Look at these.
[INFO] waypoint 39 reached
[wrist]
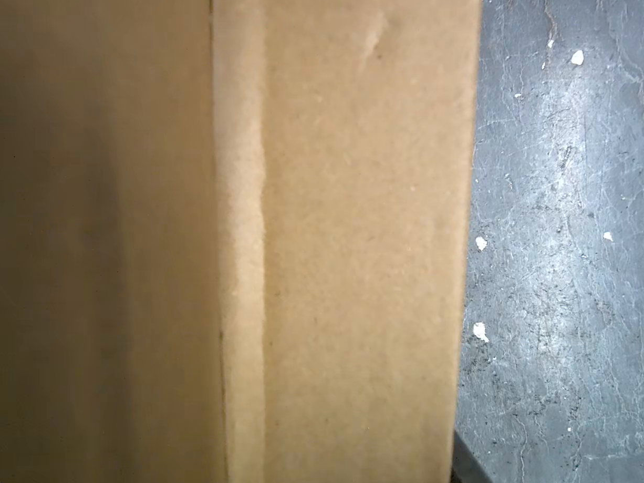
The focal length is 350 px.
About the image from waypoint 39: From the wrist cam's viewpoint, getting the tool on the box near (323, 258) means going up.
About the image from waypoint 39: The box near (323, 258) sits 64 millimetres from the camera.
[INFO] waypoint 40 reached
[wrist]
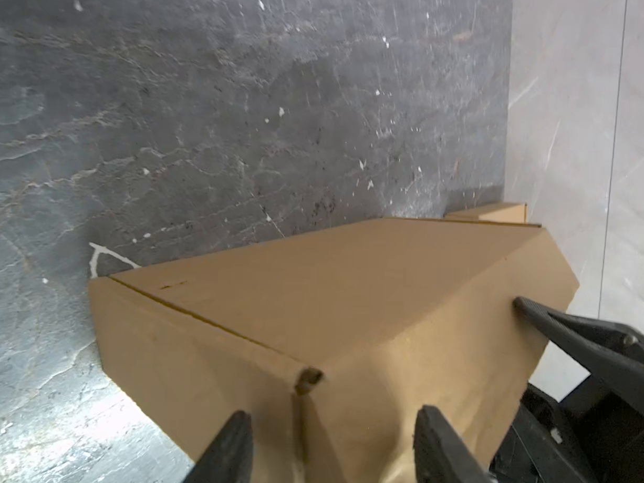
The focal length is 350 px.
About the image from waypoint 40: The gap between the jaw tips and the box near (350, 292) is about 58 millimetres.
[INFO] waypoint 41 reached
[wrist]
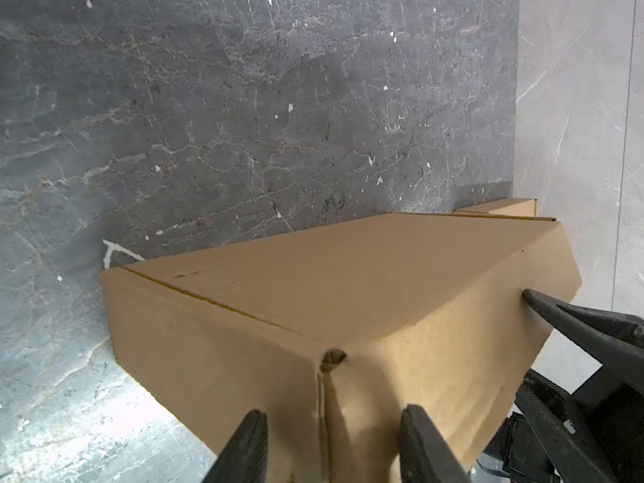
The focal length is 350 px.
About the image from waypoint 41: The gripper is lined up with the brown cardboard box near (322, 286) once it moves 4 millimetres left and 9 millimetres up.
